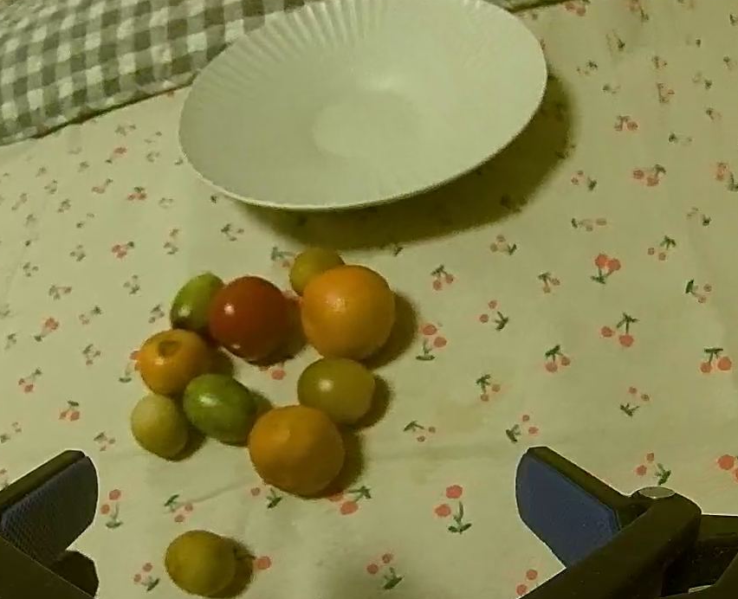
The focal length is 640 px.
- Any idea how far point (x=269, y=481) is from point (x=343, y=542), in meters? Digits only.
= 0.037
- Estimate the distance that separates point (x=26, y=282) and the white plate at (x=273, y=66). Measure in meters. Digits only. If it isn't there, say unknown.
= 0.218
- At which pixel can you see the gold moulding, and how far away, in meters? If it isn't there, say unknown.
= unknown
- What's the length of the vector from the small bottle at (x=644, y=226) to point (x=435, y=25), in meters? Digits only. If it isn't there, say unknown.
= unknown
